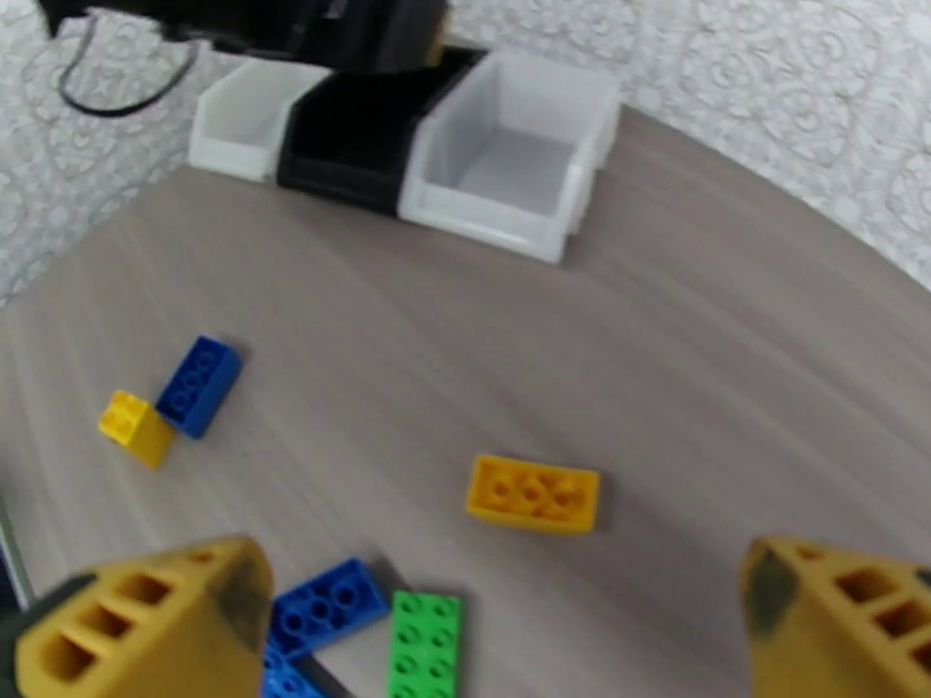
If the small yellow cube @ [133, 426] were pushed straight away from the blue brick @ [327, 605], which way would it move from the camera's view, left or right?
Answer: left
As the wrist camera sees it, which direction, left or right, takes the gripper away from contact with the green brick @ [426, 644]?
Answer: right
Tapping the blue brick @ [327, 605] on its left side as the camera sees it: will that move the blue brick @ [327, 605] away from the yellow brick @ [533, 493]?
Answer: no
